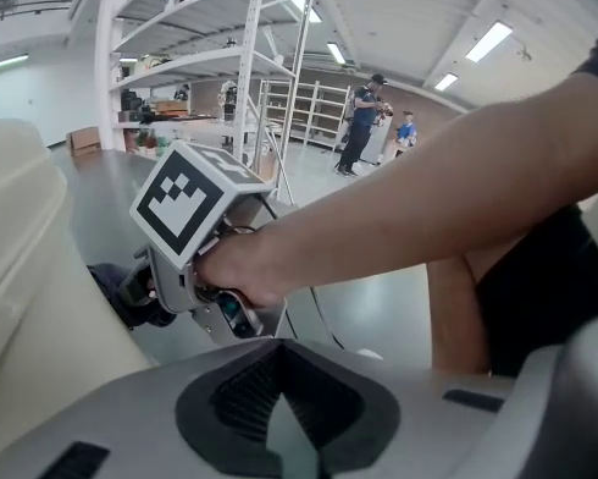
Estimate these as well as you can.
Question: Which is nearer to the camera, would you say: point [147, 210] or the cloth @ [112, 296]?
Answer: Point [147, 210], I think.

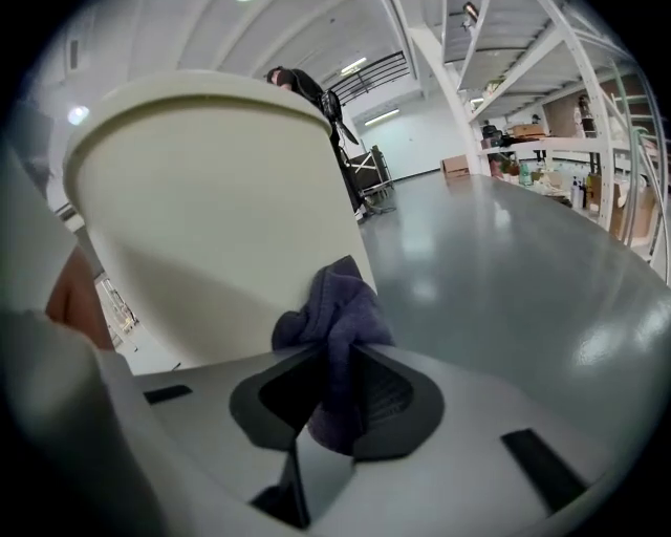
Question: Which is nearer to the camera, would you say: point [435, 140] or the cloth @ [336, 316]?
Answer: The cloth @ [336, 316], I think.

